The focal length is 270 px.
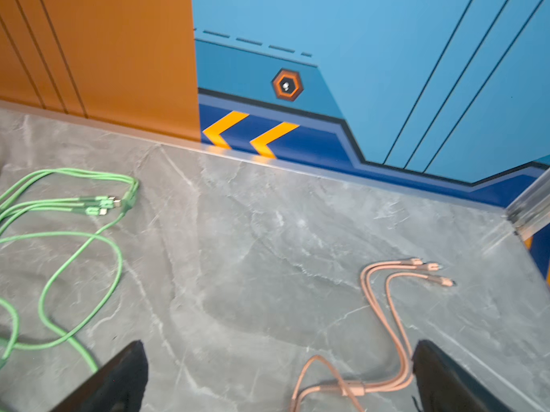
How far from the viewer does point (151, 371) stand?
0.817 feet

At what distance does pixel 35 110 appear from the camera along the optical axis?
17.83 inches

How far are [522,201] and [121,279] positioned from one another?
635 mm

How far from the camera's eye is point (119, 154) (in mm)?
407

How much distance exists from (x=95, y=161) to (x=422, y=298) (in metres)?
0.475

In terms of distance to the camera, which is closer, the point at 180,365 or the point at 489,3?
the point at 180,365

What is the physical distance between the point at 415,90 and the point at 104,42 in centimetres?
44.5

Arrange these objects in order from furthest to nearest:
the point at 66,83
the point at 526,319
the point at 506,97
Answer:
the point at 66,83 → the point at 506,97 → the point at 526,319

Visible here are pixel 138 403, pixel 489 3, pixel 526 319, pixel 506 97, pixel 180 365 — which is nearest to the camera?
pixel 138 403

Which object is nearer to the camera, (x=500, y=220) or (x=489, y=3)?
(x=489, y=3)

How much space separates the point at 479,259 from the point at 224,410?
0.381 metres

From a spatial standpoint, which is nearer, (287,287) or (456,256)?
(287,287)

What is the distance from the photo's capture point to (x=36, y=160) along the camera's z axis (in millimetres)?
377

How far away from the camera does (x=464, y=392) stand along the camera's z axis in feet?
0.232

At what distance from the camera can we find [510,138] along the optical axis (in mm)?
404

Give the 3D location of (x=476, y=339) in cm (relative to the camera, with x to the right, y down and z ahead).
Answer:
(23.4, 14.4, 31.1)

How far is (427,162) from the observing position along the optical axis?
1.486 ft

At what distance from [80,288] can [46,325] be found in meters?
0.038

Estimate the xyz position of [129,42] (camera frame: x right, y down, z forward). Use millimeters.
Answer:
(-204, -215, 380)

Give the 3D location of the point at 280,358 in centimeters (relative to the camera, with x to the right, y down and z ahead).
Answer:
(0.5, 14.1, 27.0)

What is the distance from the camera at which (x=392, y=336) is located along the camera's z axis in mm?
293

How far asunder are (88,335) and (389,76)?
0.448 metres

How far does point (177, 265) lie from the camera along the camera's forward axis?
0.314 metres
